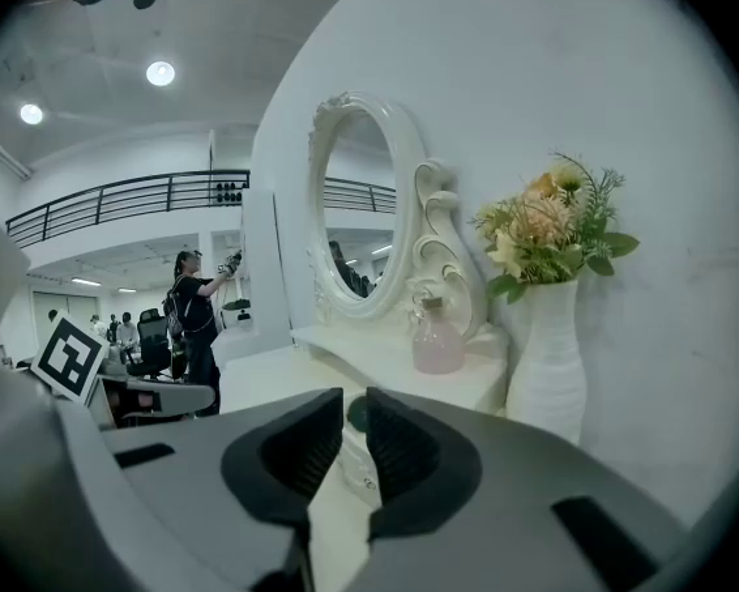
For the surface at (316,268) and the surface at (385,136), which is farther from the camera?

surface at (316,268)

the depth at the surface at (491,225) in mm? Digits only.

223

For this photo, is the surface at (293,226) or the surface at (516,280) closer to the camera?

surface at (516,280)

